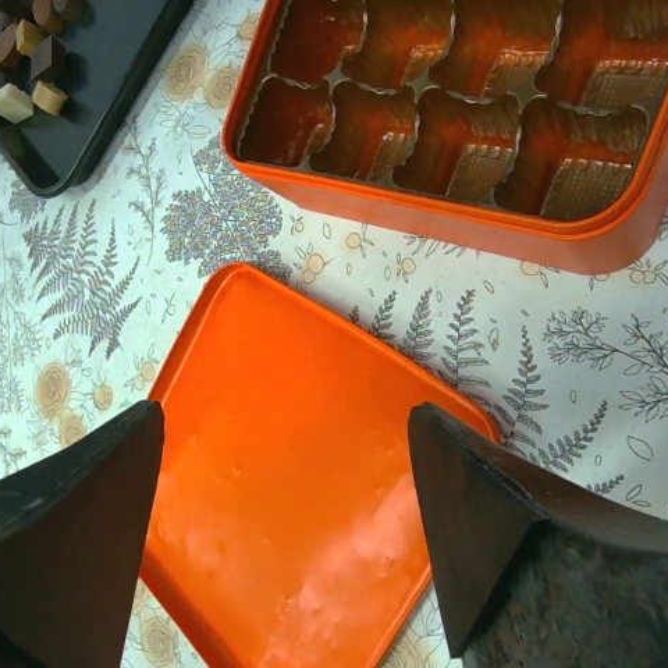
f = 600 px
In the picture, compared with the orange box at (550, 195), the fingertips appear lower.
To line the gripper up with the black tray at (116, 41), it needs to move 12.8 centimetres to the left.
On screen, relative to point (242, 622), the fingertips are higher.
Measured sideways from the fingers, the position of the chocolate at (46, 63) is 18.7 centimetres to the left.
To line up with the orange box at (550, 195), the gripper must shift right.
